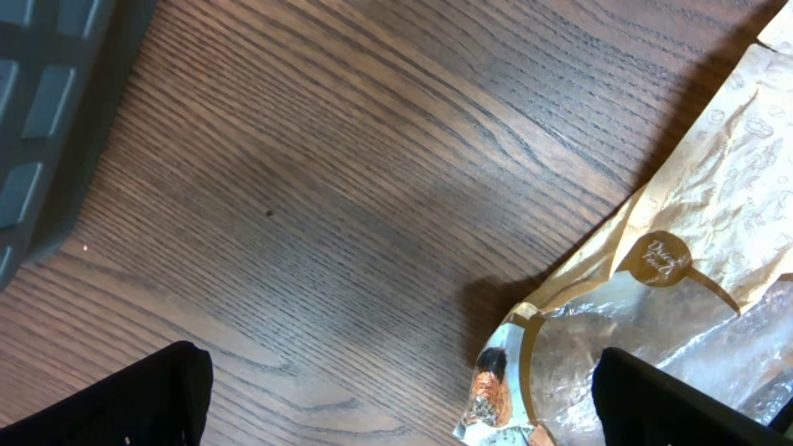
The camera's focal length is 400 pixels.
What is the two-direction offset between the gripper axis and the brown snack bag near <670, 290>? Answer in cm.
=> The alignment correction needed for the brown snack bag near <670, 290> in gripper coordinates is 10.9 cm right and 2.2 cm down.
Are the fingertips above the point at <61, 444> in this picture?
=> Yes.
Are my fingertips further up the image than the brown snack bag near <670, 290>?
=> No.
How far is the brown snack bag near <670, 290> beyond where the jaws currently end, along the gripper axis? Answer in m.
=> The brown snack bag near <670, 290> is 0.061 m ahead.
